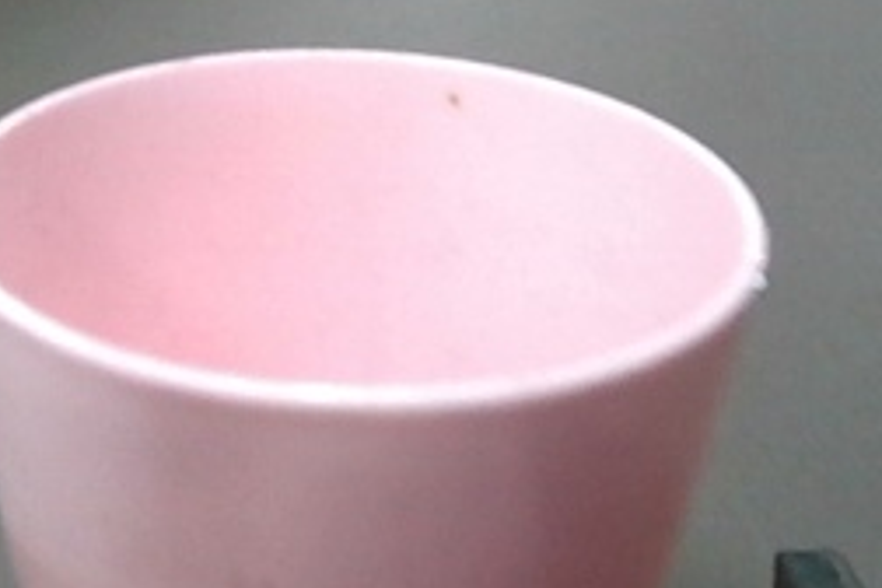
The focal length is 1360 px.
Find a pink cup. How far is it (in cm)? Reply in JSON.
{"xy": [348, 344], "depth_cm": 16.4}
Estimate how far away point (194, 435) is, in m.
0.10
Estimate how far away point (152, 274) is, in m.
0.15
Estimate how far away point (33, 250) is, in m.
0.13
